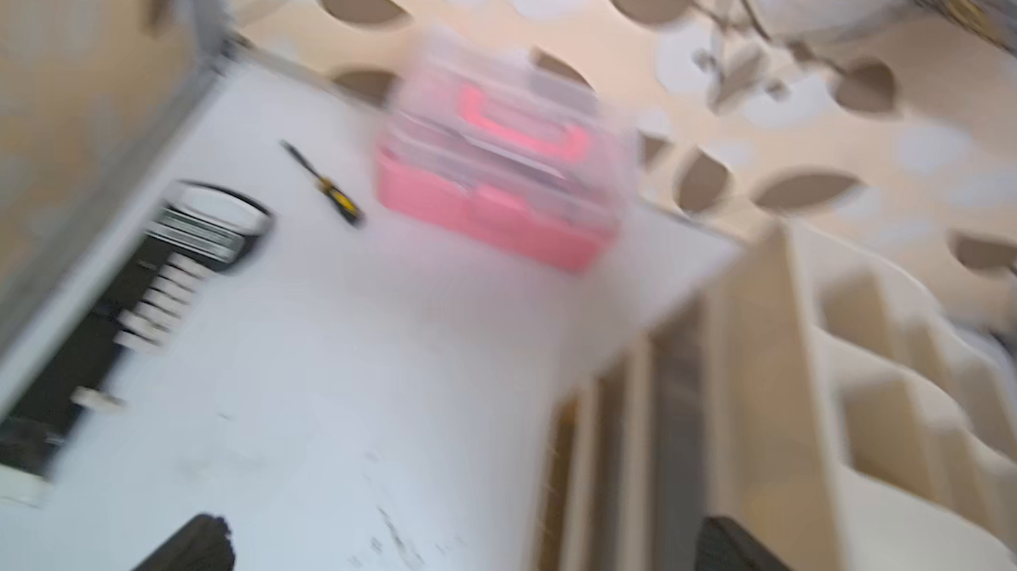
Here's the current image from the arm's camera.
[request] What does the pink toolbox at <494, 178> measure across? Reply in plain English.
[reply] 0.257 m or so.
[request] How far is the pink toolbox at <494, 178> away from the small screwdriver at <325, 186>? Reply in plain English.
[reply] approx 0.183 m
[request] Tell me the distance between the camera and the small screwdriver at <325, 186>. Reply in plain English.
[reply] About 0.513 m from the camera.
